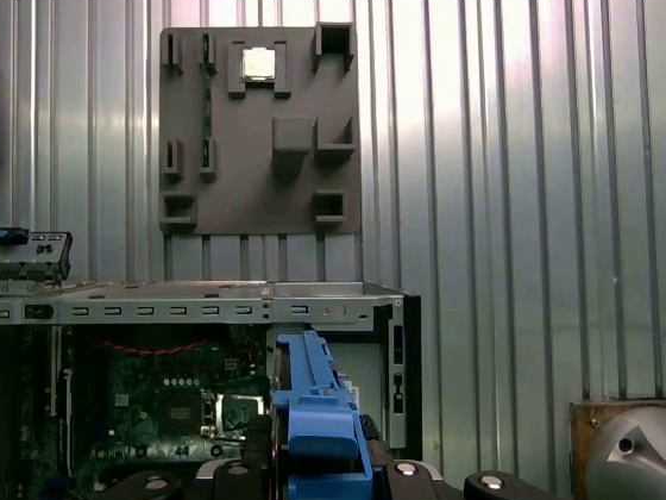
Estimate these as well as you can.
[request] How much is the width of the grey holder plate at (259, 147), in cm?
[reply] Approximately 20.0 centimeters.
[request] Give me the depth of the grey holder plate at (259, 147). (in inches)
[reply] Looks like 19.1 inches.
